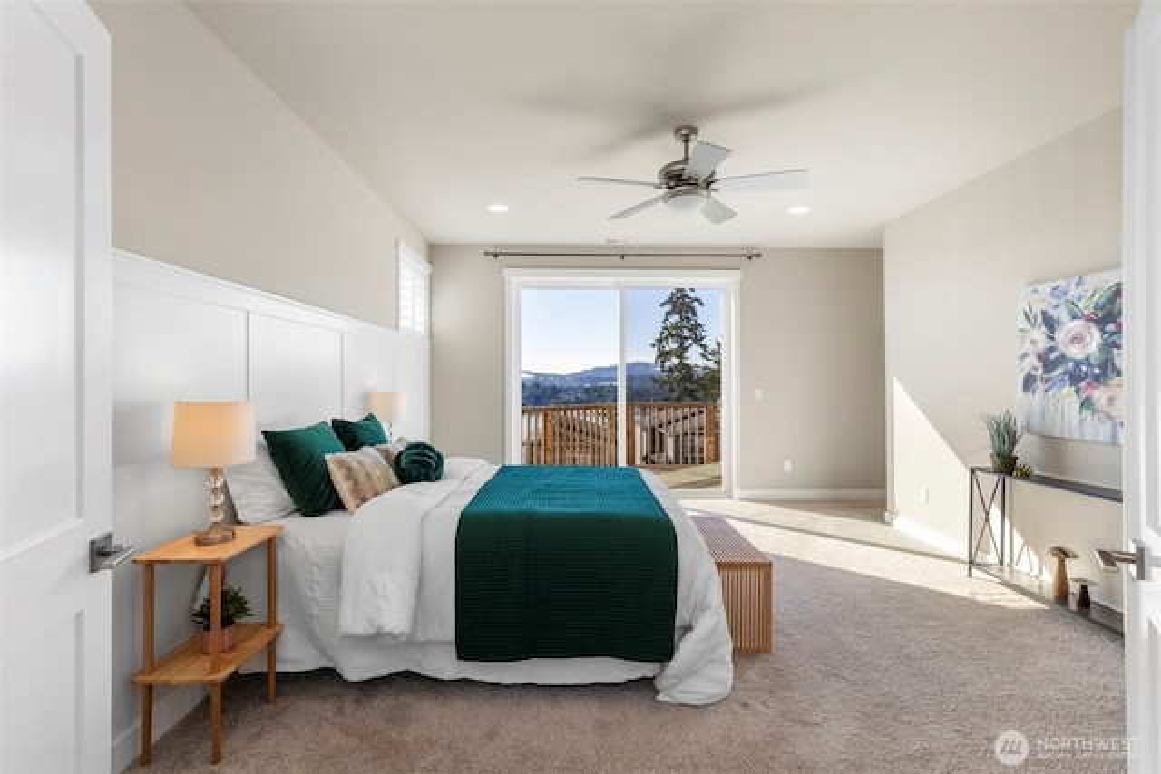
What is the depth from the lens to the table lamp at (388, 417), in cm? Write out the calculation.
Edge pixels: (390, 389), (391, 441)
Actual size across the line of sight ≈ 36.7 cm
Size in pixels = √((391 - 390)² + (441 - 389)²) = 52 px
Focal length ≈ 540 px
Distance = focal length · actual size / size in pixels = 540 · 36.7 / 52 = 381.1 cm
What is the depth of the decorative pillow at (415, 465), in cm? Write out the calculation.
Edge pixels: (393, 463), (444, 463)
Actual size across the line of sight ≈ 28.6 cm
Size in pixels = 444 - 393 = 51 px
Distance = focal length · actual size / size in pixels = 540 · 28.6 / 51 = 302.8 cm
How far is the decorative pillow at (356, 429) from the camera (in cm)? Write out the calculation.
Edge pixels: (335, 435), (384, 427)
Actual size across the line of sight ≈ 28.3 cm
Size in pixels = √((384 - 335)² + (435 - 427)²) = 50 px
Distance = focal length · actual size / size in pixels = 540 · 28.3 / 50 = 305.6 cm
